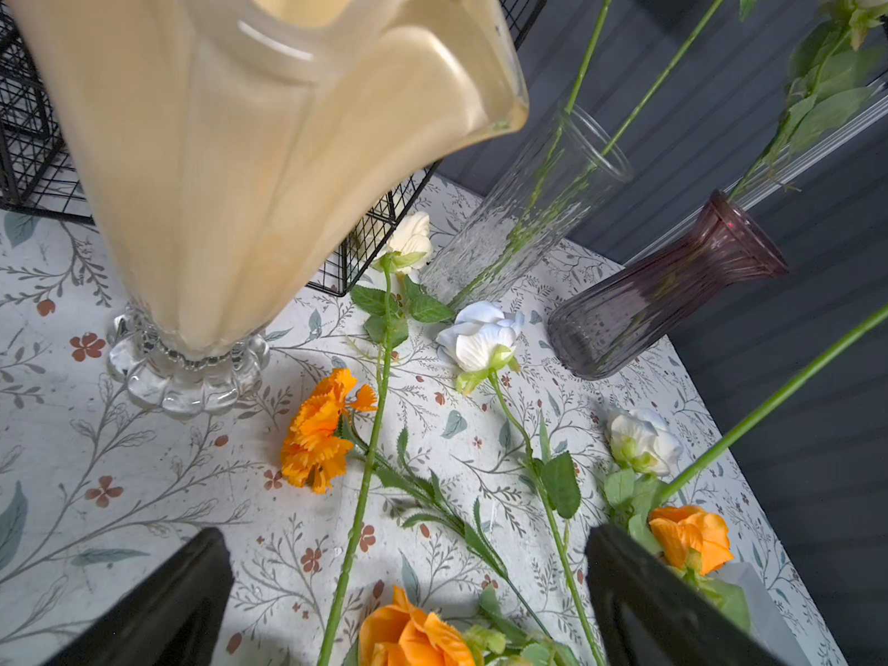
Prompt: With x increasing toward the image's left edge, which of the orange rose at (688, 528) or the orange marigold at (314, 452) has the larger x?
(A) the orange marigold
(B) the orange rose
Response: A

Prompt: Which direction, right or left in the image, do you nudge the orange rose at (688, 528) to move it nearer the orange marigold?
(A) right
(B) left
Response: B

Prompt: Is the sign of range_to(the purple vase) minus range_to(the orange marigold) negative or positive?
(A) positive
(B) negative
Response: A

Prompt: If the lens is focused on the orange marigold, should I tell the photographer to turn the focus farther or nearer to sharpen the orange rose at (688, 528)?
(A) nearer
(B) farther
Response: B

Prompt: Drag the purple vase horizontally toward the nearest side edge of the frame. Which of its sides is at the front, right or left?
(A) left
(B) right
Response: B

